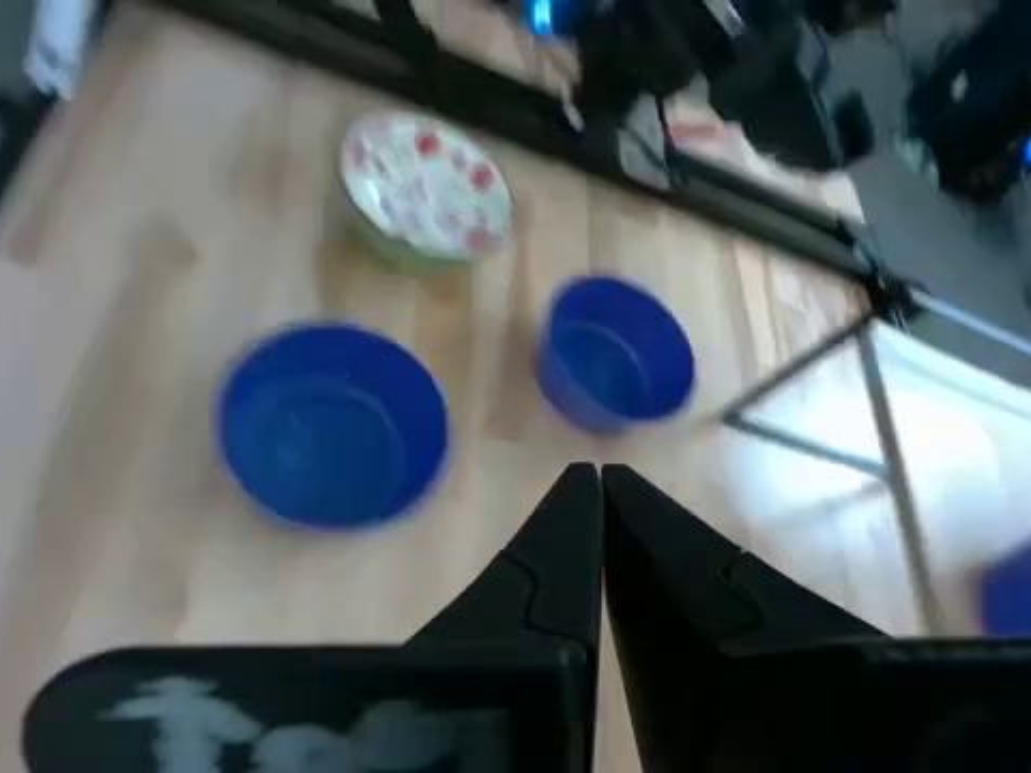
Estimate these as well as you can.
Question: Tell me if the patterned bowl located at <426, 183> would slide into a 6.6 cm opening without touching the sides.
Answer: No

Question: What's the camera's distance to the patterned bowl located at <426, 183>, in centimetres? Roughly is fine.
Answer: 50 cm

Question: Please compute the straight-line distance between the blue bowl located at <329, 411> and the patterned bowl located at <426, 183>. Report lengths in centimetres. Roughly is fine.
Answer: 19 cm

